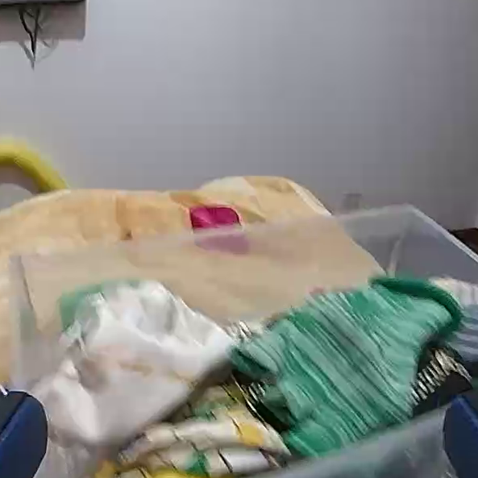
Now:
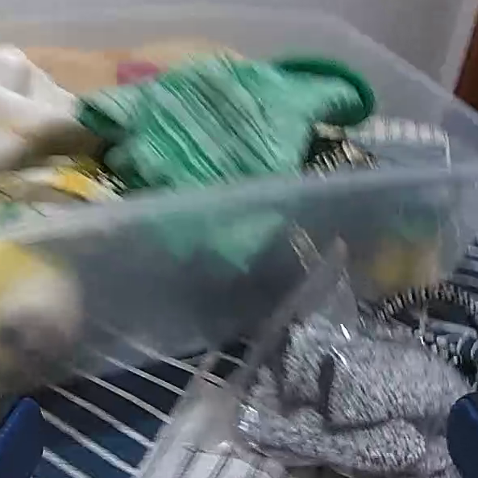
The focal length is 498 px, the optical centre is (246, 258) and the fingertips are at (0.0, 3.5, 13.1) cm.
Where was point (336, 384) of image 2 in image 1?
out of view
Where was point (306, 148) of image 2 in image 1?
[414, 374]
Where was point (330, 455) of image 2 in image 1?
out of view
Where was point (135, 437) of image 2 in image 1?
out of view
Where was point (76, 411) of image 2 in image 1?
out of view
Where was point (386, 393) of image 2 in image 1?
out of view
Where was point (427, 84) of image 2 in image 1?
out of view
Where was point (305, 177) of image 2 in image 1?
[418, 410]
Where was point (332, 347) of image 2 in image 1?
out of view
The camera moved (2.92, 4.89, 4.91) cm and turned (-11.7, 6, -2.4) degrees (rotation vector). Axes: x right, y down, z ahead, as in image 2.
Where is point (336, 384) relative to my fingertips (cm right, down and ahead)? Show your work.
Same point in image 1: out of view, so can't triangulate
Depth by eye ≈ 14.1 cm
Right of the camera = (x − centre x) × depth ÷ focal length = (336 − 246) × 14.1 ÷ 498 = 2.5 cm
Down from the camera = (y − centre y) × depth ÷ focal length = (384 − 258) × 14.1 ÷ 498 = 3.6 cm
Offset = (right, down, depth) − fingertips = (2.5, 3.6, 14.1) − (0.0, 3.5, 13.1) = (2.5, 0.1, 1.0) cm
Would closing now pinch that exact spot? maybe
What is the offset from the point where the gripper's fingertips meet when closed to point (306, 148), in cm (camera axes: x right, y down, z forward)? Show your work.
Same point in image 1: (414, 374)
Lens distortion: too large to triangulate
Depth by eye ≈ 17.3 cm
Right of the camera = (x − centre x) × depth ÷ focal length = (306 − 246) × 17.3 ÷ 498 = 2.1 cm
Down from the camera = (y − centre y) × depth ÷ focal length = (148 − 258) × 17.3 ÷ 498 = -3.8 cm
Offset = (right, down, depth) − fingertips = (2.1, -3.8, 17.3) − (0.0, 3.5, 13.1) = (2.1, -7.3, 4.2) cm
Would closing now pinch that exact spot? no
